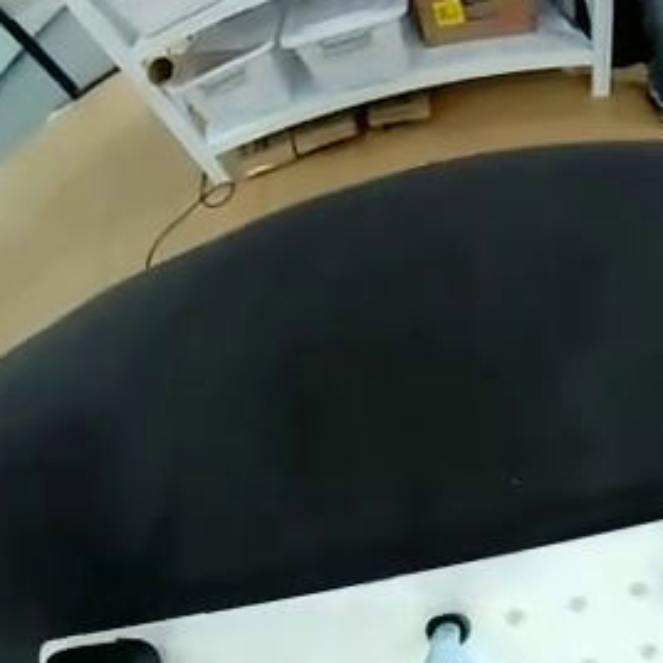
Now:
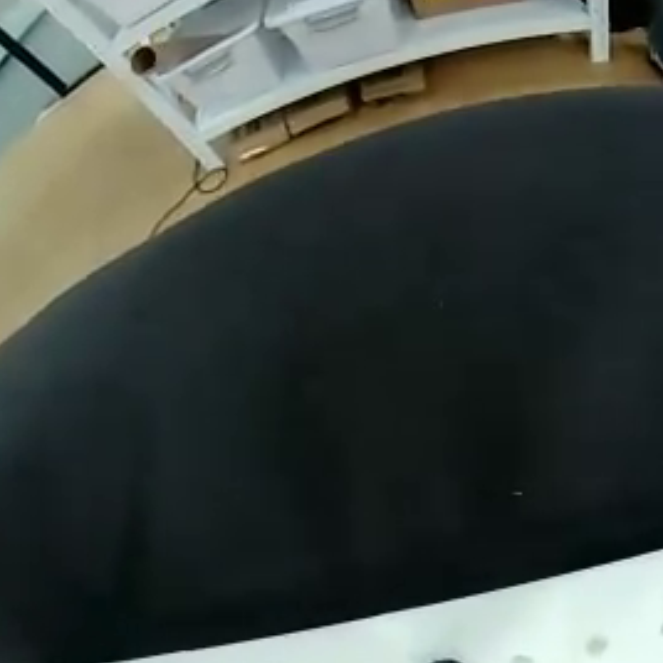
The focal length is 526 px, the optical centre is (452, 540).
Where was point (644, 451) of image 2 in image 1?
[616, 448]
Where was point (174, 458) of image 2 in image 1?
[212, 444]
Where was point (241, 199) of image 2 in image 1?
[277, 221]
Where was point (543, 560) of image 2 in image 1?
[531, 534]
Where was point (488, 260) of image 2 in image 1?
[493, 290]
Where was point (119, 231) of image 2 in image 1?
[125, 239]
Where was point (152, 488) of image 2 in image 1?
[190, 469]
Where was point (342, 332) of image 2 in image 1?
[368, 344]
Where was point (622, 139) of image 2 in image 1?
[610, 188]
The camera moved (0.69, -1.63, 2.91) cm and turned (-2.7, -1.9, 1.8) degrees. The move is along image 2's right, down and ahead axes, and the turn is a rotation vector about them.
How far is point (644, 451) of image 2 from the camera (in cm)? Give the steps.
Match in image 1: (616, 448)
Lens distortion: too large to triangulate
Estimated depth ≈ 13.5 cm
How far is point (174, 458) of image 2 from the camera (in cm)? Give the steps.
Match in image 1: (212, 444)
Lens distortion: too large to triangulate
Estimated depth ≈ 16.7 cm
